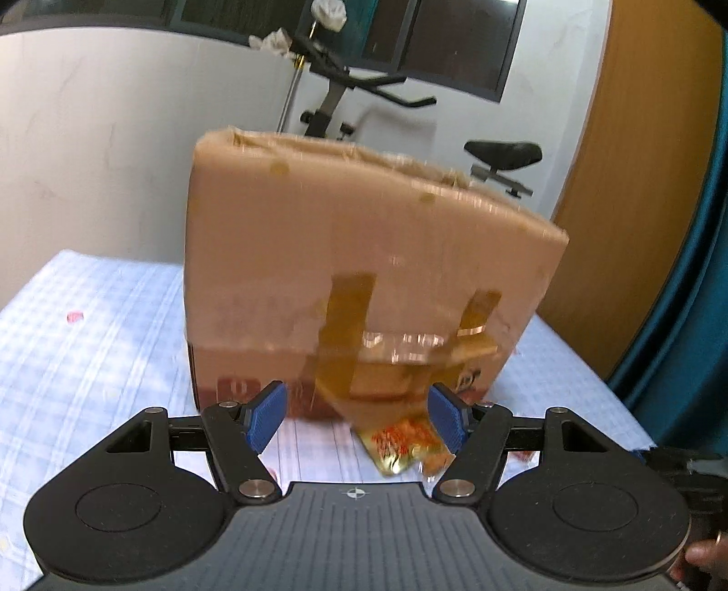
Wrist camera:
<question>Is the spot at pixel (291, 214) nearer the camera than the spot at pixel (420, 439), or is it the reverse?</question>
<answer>the spot at pixel (291, 214)</answer>
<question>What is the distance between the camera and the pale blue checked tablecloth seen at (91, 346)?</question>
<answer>approx. 284mm</answer>
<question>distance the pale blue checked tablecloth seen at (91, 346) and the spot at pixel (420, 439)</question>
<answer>approx. 365mm</answer>
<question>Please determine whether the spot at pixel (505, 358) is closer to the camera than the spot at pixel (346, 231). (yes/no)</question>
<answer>no</answer>
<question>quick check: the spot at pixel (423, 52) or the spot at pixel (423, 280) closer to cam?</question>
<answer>the spot at pixel (423, 280)</answer>
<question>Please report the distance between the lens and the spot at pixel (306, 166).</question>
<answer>approx. 172mm</answer>
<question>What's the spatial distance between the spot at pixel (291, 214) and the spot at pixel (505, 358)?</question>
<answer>approx. 249mm</answer>
